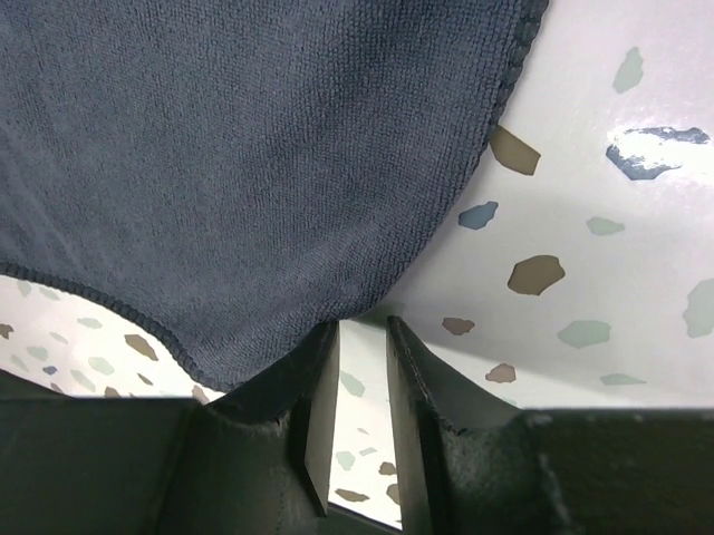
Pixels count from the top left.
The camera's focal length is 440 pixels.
range to the towel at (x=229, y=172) from gripper tips: 65 millimeters
